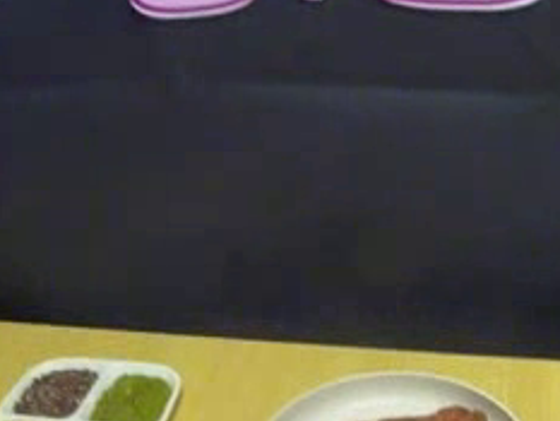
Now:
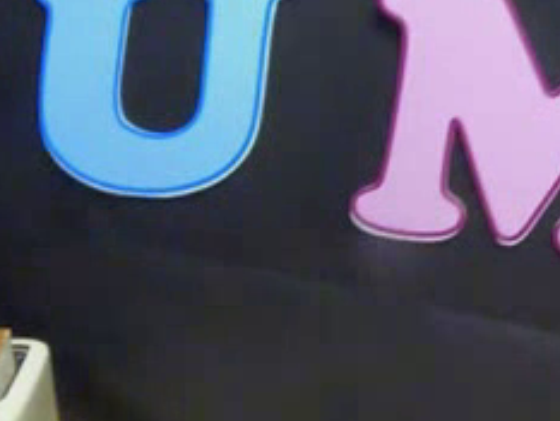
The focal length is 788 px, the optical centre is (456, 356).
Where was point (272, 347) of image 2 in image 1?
[80, 172]
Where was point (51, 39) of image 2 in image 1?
out of view
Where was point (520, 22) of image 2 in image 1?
out of view
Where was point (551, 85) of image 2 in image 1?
out of view
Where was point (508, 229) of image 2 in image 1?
out of view
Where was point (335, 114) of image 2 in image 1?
out of view
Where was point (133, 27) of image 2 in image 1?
out of view
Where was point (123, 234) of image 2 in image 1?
out of view
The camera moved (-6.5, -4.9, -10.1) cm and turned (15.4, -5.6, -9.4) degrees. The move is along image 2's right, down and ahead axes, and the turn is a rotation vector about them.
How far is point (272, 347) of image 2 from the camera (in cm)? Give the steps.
Match in image 1: (80, 172)
Lens distortion: too large to triangulate
Depth ≈ 81.6 cm
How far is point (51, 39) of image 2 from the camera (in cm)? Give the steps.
Match in image 1: out of view, so can't triangulate
Depth ≈ 71.9 cm
